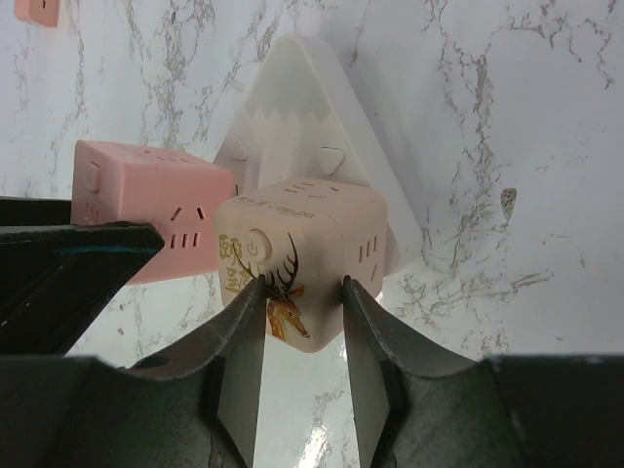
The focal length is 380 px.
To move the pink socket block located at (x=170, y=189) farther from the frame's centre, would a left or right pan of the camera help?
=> Right.
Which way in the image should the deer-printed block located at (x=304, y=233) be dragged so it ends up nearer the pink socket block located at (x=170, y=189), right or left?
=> Left.
